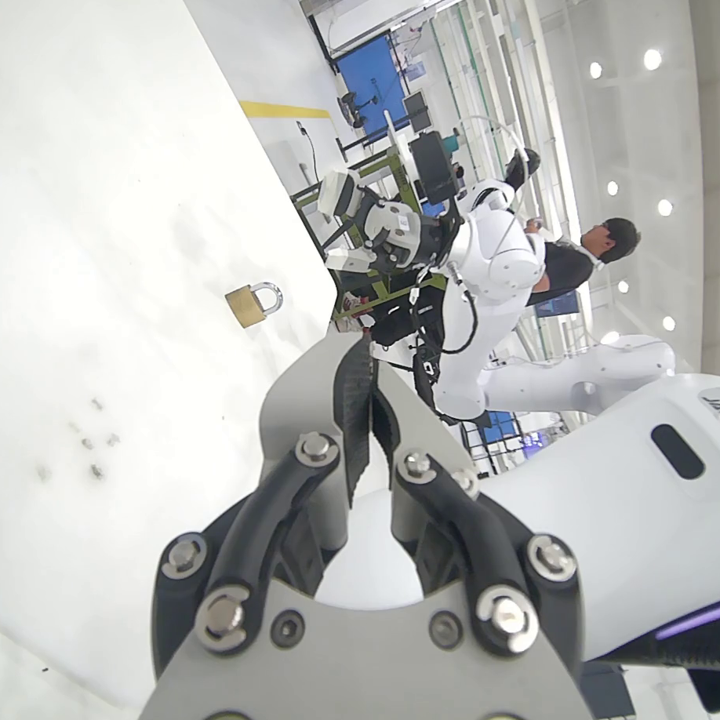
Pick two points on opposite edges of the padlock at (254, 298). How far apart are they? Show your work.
Physical size ≈ 4.4 cm
Endpoints: (249, 284), (264, 320)
Size in pixels = √((264 - 249)² + (320 - 284)²) = 39 px
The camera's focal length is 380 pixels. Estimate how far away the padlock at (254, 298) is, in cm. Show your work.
Depth = focal length × physical size / size in pixels = 380 × 4.4 / 39 = 42.9 cm
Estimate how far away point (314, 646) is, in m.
0.057
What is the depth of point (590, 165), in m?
4.959
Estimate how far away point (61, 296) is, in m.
0.248
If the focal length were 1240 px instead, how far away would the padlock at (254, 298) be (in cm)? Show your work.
Depth = focal length × physical size / size in pixels = 1240 × 4.4 / 39 = 139.9 cm
